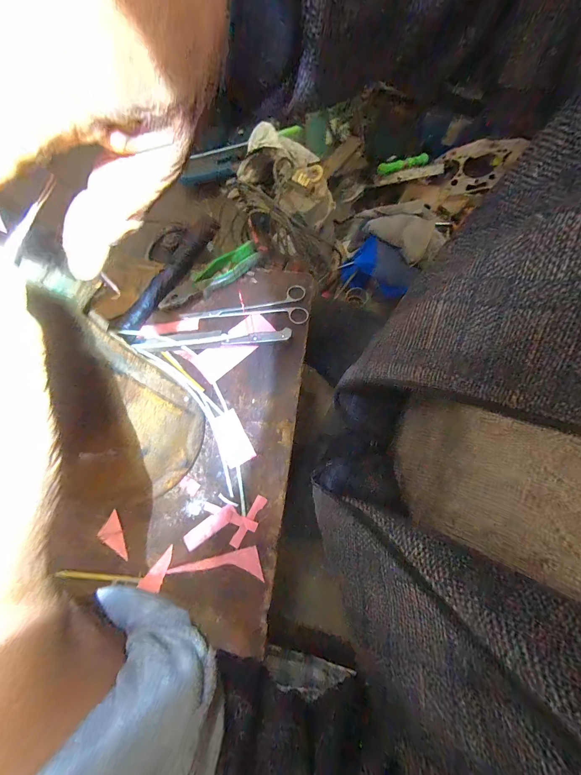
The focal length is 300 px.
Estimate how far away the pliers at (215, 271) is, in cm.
51.7
